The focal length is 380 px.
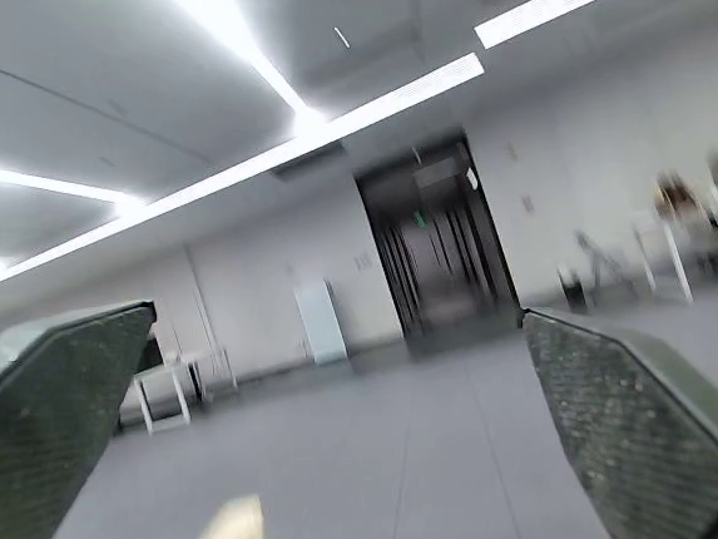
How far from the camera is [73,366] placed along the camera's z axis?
0.06 m

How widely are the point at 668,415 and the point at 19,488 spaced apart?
9.6cm

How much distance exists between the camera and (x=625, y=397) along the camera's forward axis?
63 mm

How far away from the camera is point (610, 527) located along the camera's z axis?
0.07 metres

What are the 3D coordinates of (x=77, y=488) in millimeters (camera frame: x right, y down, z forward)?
(-51, 40, 65)

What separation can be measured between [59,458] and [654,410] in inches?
3.73

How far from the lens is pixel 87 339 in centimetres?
6.7

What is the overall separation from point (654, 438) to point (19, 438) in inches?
3.73

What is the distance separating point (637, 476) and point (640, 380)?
0.050 feet

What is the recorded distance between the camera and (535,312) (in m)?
0.09

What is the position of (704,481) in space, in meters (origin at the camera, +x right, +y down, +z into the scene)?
(0.044, 0.027, 0.049)

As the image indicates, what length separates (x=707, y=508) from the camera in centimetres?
4.8

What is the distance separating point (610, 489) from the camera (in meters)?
0.07

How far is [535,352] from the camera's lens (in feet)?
0.30

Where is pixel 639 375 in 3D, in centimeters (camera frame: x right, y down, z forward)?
(4.3, 1.7, 6.1)

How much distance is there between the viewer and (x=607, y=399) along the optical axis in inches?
2.66
